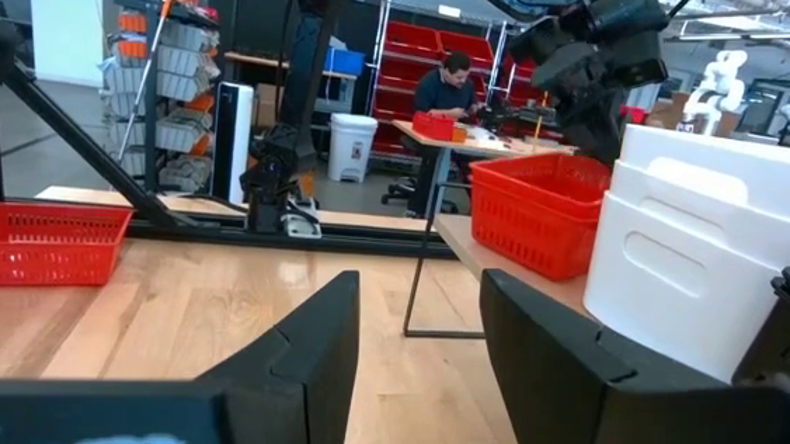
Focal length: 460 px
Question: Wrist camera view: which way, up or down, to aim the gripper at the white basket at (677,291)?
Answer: down

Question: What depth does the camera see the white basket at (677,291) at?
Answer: 225 mm

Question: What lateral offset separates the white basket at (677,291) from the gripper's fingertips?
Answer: 140 mm right

